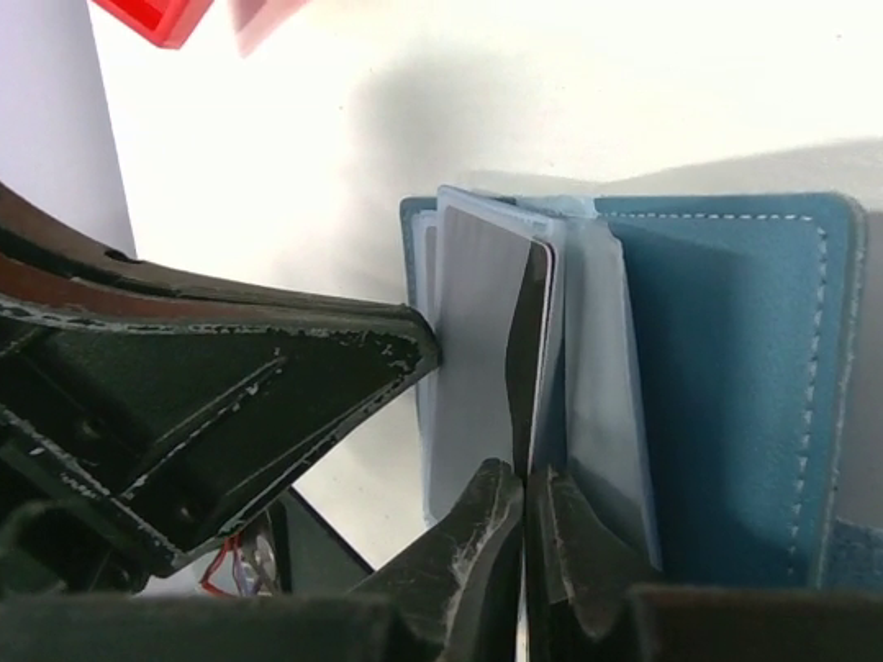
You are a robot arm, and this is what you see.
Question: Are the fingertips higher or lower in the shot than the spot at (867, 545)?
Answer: Higher

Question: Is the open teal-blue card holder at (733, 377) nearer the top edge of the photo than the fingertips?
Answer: Yes

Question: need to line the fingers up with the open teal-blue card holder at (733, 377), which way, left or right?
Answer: Right!

